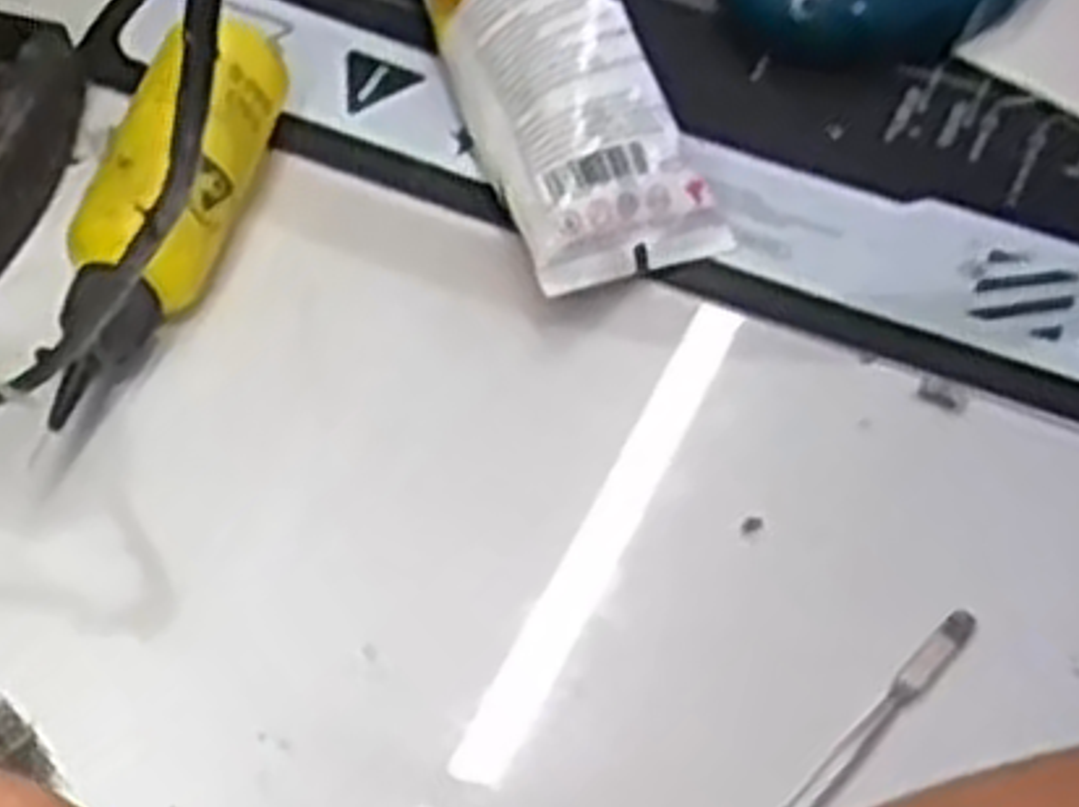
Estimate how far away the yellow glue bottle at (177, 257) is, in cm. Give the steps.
Edges: (250, 22), (53, 433)
True span ~ 11.5 cm
Span in the image = sqrt((250 - 53)**2 + (433 - 22)**2) = 456 px
Focal length ~ 1760 px
Depth = focal length * true span / span in the image = 1760 * 11.5 / 456 = 44.4 cm
